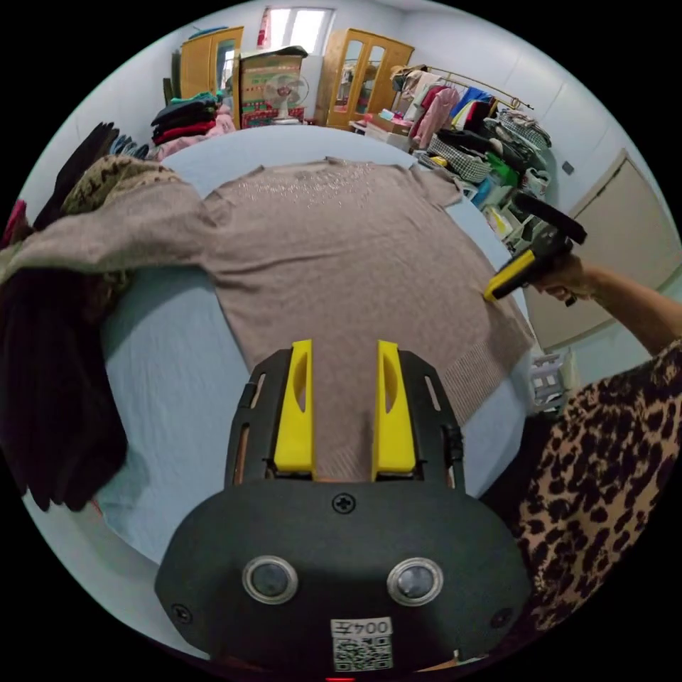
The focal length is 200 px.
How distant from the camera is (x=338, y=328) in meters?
0.242

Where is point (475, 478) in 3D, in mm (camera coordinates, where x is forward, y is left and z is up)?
(213, -192, -190)

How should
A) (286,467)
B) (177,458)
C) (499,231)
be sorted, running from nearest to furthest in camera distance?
(286,467) → (177,458) → (499,231)

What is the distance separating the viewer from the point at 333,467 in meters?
0.192

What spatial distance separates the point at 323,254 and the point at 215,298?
16.3 centimetres

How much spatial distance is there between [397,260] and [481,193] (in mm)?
1622

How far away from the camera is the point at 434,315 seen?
0.904 feet

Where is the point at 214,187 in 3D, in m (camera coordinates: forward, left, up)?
(0.302, 0.284, 0.352)

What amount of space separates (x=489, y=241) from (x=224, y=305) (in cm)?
59.7

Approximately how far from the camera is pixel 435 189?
1.398 ft

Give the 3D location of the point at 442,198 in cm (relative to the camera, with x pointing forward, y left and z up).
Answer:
(41.4, -27.2, 40.0)

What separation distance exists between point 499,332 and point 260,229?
17.52 inches

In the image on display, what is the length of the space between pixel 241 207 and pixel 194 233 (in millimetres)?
122

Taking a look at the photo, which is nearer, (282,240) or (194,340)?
(194,340)

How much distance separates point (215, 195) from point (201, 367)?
34.7 cm

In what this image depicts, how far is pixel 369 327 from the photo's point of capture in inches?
9.83

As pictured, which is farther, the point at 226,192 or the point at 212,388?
the point at 226,192

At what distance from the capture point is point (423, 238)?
0.330 meters

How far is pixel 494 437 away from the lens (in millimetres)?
237

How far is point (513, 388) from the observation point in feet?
0.889

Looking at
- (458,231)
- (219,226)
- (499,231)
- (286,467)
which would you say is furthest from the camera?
(499,231)

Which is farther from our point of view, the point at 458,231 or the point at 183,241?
the point at 458,231

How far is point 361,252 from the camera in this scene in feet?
0.944
